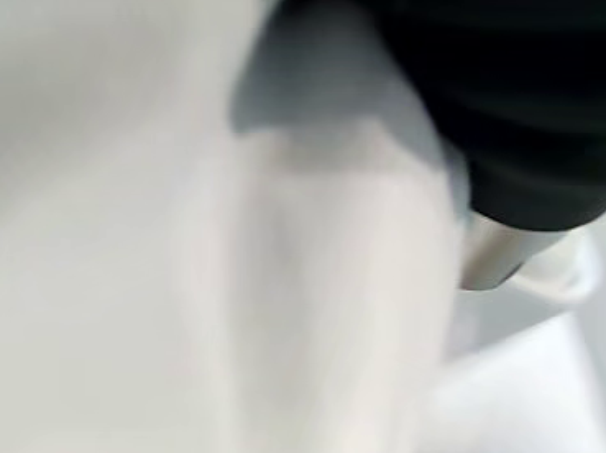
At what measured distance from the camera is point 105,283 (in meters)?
0.068

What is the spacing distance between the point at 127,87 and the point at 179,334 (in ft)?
0.114

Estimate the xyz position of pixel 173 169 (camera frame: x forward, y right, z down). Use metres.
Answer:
(0.072, -0.018, -0.008)

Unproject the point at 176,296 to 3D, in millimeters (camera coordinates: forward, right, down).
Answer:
(72, -18, 10)

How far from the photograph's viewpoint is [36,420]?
6.4 centimetres

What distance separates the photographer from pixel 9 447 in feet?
0.202

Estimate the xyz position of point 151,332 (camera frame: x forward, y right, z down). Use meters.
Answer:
(0.071, -0.021, 0.015)

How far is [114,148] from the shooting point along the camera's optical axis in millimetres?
69

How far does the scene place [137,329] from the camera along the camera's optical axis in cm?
7.0

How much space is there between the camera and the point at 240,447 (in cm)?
7.7

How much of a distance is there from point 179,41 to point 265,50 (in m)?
0.014

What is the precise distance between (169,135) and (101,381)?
0.035m

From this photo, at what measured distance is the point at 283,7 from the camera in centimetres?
8.2

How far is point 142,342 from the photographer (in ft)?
0.230

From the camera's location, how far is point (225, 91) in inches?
3.05

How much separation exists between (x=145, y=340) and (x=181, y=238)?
0.015m

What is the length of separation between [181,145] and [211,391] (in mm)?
36
